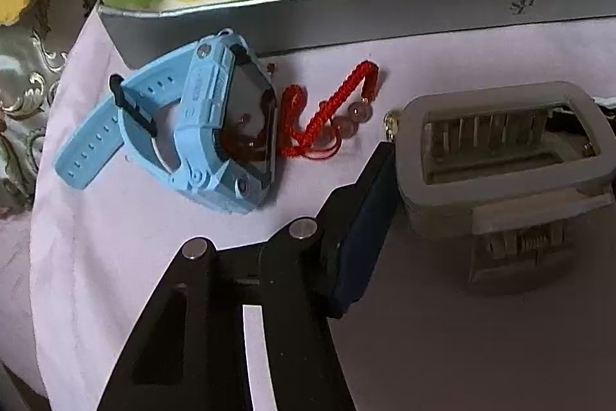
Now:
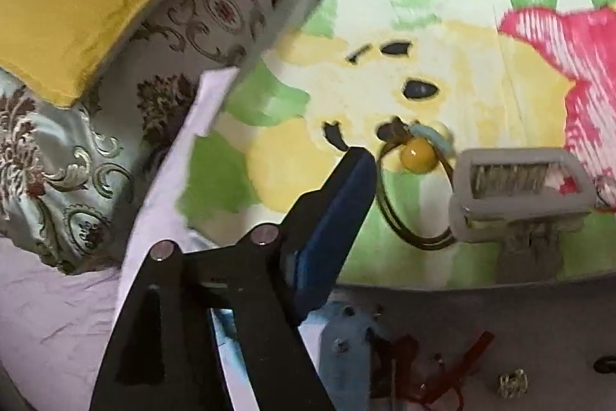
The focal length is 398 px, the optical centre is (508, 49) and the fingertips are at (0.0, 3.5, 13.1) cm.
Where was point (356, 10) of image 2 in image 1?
out of view
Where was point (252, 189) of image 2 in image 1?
out of view
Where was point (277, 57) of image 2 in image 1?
out of view
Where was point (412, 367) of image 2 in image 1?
[299, 121]
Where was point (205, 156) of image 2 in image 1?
out of view
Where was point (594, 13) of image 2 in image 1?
out of view
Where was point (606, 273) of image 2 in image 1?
out of view
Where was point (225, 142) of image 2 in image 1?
out of view
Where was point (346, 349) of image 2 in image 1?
[205, 54]
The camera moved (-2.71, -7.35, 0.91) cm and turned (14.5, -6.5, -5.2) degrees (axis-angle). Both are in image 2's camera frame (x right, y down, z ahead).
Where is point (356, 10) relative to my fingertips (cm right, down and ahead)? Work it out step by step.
Match in image 1: out of view, so can't triangulate
Depth ~ 29.9 cm
Right of the camera ~ -12.1 cm
Down from the camera ~ -3.1 cm
From the fingertips = (right, down, depth) - fingertips = (-12.1, -3.1, 29.9) - (0.0, 3.5, 13.1) = (-12.1, -6.6, 16.8) cm
Is that point where the fingertips would close? no
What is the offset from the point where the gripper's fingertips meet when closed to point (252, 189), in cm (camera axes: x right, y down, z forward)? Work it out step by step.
Match in image 1: out of view, so can't triangulate
Depth ~ 15.5 cm
Right of the camera ~ -12.4 cm
Down from the camera ~ 6.8 cm
From the fingertips = (right, down, depth) - fingertips = (-12.4, 6.8, 15.5) - (0.0, 3.5, 13.1) = (-12.4, 3.3, 2.4) cm
Is that point where the fingertips would close? no
